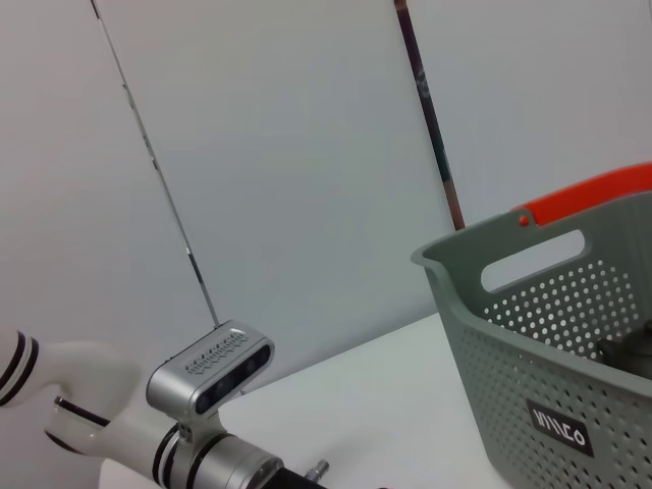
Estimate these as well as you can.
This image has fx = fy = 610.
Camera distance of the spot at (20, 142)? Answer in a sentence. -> From the viewpoint of this photo, the spot at (20, 142) is 76.6 centimetres away.
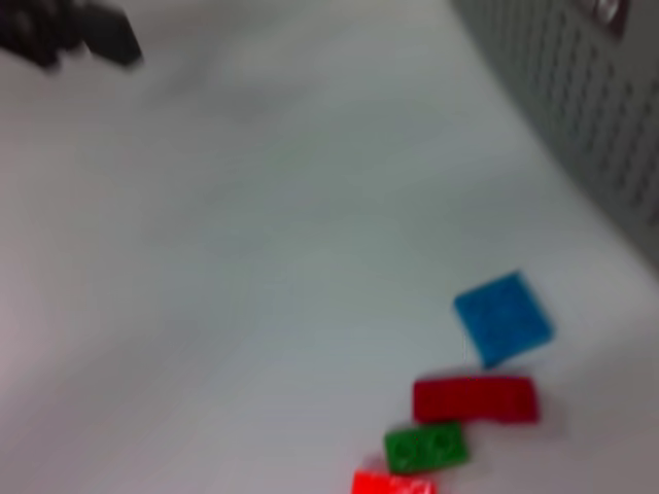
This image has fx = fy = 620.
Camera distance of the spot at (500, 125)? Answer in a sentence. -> From the viewpoint of this photo, the spot at (500, 125) is 32.4 centimetres away.
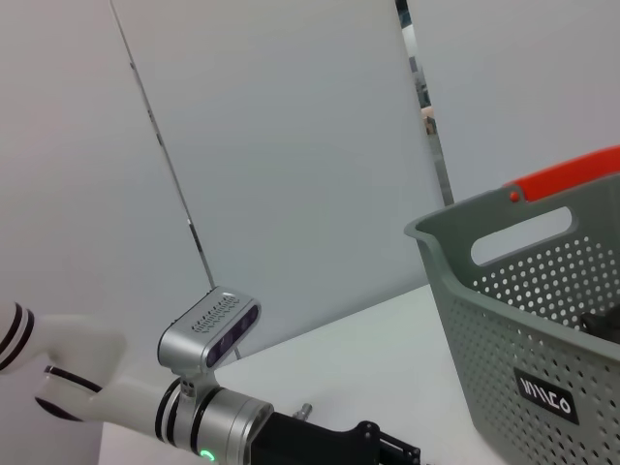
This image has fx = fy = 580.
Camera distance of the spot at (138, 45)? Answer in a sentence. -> From the viewpoint of this photo, the spot at (138, 45) is 78.4 centimetres away.
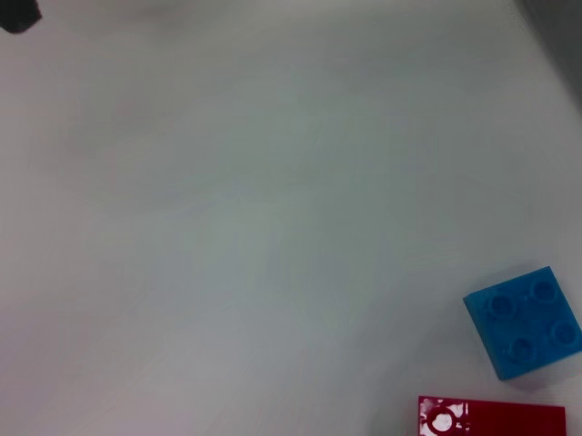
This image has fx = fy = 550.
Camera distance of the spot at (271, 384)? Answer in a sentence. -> From the viewpoint of this photo, the spot at (271, 384) is 20.4 centimetres away.
